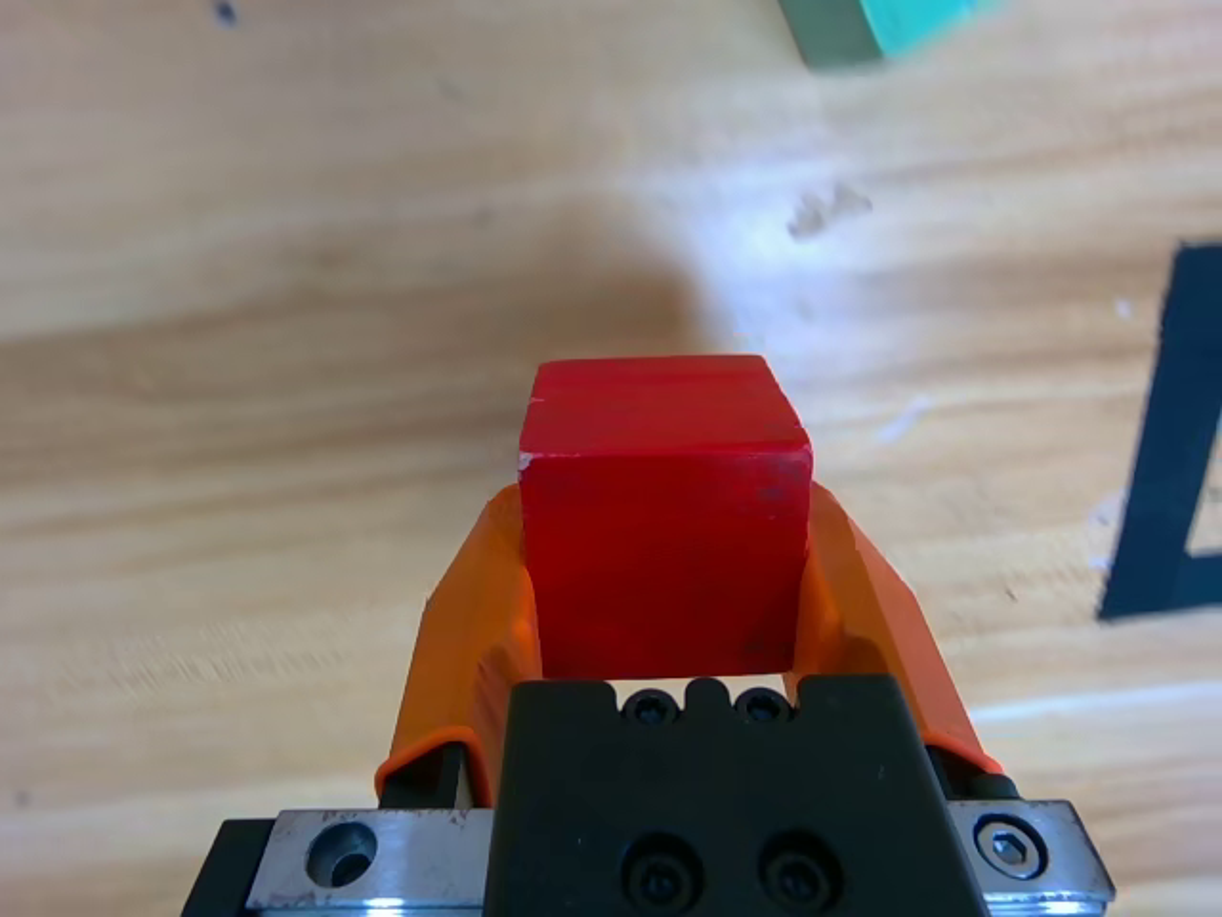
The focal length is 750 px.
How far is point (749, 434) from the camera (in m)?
0.108
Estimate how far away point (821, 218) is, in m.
0.158
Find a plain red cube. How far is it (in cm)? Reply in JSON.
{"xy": [663, 476], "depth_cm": 10.6}
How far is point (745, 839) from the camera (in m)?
0.064
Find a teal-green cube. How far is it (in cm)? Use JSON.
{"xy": [837, 33], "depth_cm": 12.0}
